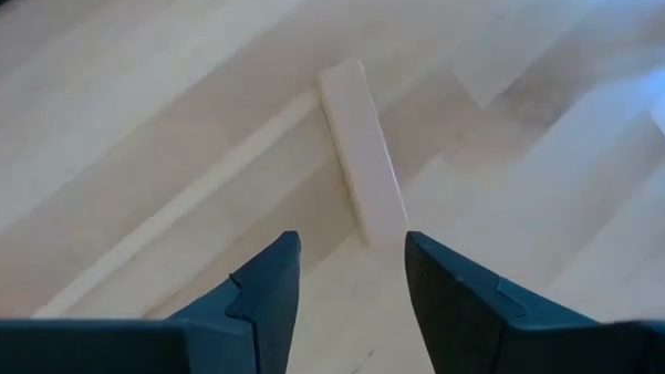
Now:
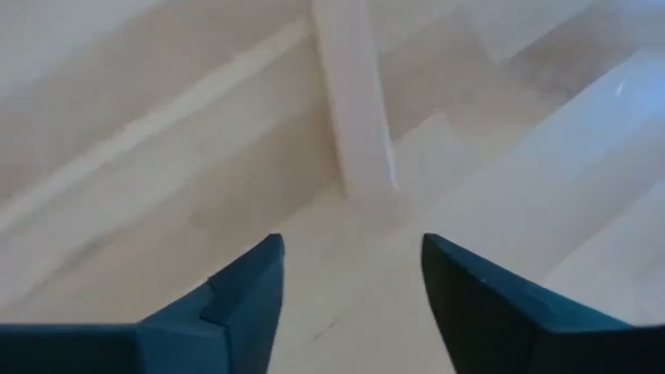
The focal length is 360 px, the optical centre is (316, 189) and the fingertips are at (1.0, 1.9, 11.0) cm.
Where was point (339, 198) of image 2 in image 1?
[360, 244]
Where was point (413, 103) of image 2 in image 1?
[415, 150]
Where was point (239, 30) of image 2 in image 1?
[256, 107]
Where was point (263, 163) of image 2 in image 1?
[289, 220]
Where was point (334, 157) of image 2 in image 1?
[351, 207]
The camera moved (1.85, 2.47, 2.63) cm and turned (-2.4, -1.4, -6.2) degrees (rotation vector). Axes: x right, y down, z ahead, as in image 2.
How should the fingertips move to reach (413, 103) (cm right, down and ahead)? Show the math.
Same point in image 1: (415, 150)
Lens distortion: small
With the camera's turn undone = (415, 150) rotated by (2.4, 1.4, 6.2) degrees = (430, 146)
Shift in y = 146 − 103 = 43 px
Pixels from centre = 146 − 189 = -43 px
Depth = (focal length × move down − pixels from centre × move ahead) ÷ shift = (360 × 2.47 − (-43) × 2.63) ÷ 43 = (889.2 − (-113.09)) ÷ 43 = 1002.29 ÷ 43 = 23.3 cm
Right of the camera = (x − centre x) × depth ÷ focal length = (413 − 316) × 23.3 ÷ 360 = 6.3 cm
Down from the camera = (y − centre y) × depth ÷ focal length = (103 − 189) × 23.3 ÷ 360 = -5.6 cm
From the fingertips = (right, down, depth) − fingertips = (6.3, -5.6, 23.3) − (1.0, 1.9, 11.0) = (5.3, -7.5, 12.3) cm
Would the fingertips close on that exact spot? no
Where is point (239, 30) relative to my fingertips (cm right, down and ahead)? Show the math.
Same point in image 1: (256, 107)
Lens distortion: small
With the camera's turn undone = (256, 107) rotated by (2.4, 1.4, 6.2) degrees = (274, 86)
Shift in y = 86 − 30 = 56 px
Pixels from centre = 86 − 189 = -103 px
Depth = (focal length × move down − pixels from centre × move ahead) ÷ shift = (360 × 2.47 − (-103) × 2.63) ÷ 56 = (889.2 − (-270.89)) ÷ 56 = 1160.09 ÷ 56 = 20.7 cm
Right of the camera ≈ -4.4 cm
Down from the camera ≈ -9.3 cm
From the fingertips = (right, down, depth) − fingertips = (-4.4, -9.3, 20.7) − (1.0, 1.9, 11.0) = (-5.4, -11.2, 9.7) cm
Would the fingertips close on that exact spot? no
